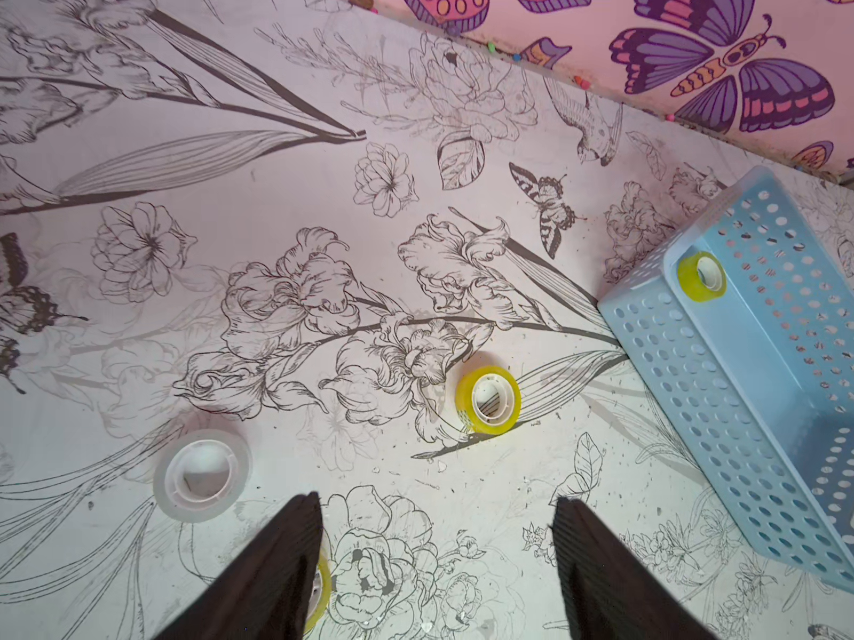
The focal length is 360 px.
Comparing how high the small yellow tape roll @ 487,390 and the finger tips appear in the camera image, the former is higher.
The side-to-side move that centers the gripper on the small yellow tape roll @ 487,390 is 38 millimeters right.
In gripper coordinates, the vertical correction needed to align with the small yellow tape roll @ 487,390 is 93 millimeters down.
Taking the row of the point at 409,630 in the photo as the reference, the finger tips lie above it.
